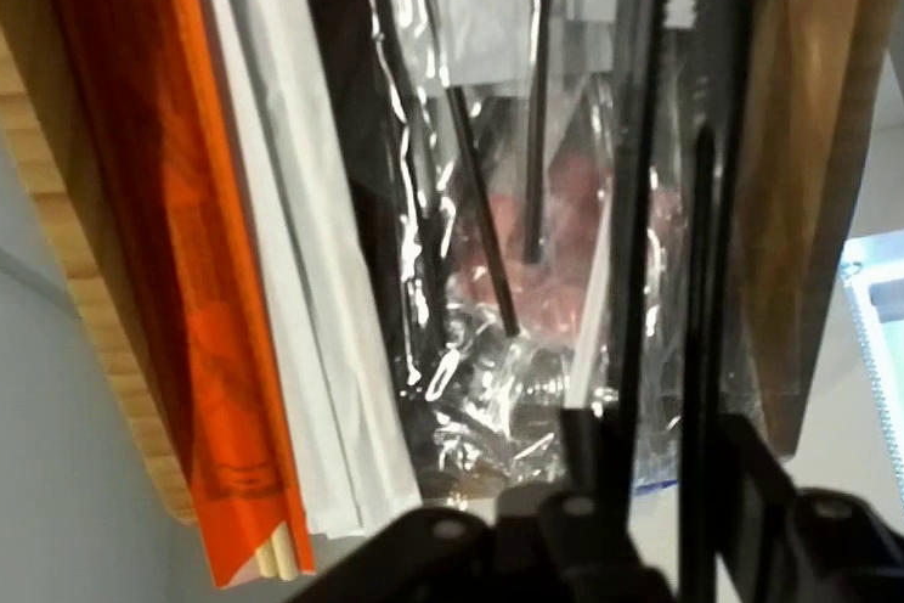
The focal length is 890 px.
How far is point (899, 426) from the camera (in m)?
0.835
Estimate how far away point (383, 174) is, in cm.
20.4
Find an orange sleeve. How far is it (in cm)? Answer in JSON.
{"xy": [191, 263], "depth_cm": 20.1}
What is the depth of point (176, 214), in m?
0.196
